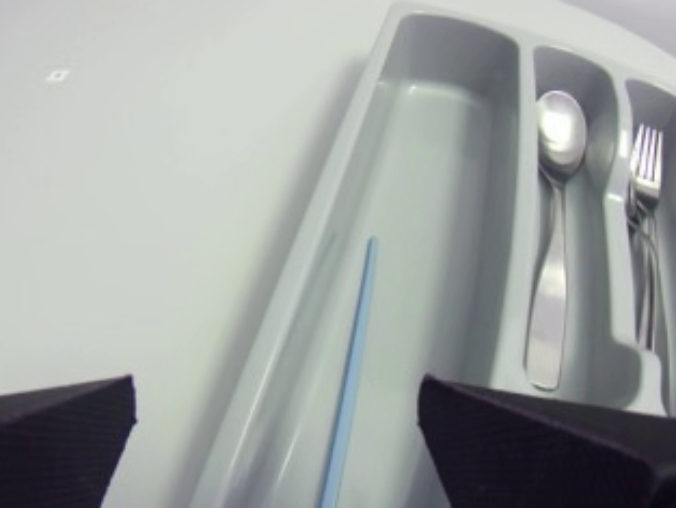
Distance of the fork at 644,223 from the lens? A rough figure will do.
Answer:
~26 centimetres
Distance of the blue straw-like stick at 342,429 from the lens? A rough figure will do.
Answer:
~19 centimetres
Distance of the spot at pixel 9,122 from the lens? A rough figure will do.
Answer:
~30 centimetres
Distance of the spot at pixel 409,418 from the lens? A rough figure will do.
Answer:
~20 centimetres
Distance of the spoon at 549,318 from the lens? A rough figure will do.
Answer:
~23 centimetres
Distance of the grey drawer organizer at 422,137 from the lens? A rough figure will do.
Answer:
~30 centimetres
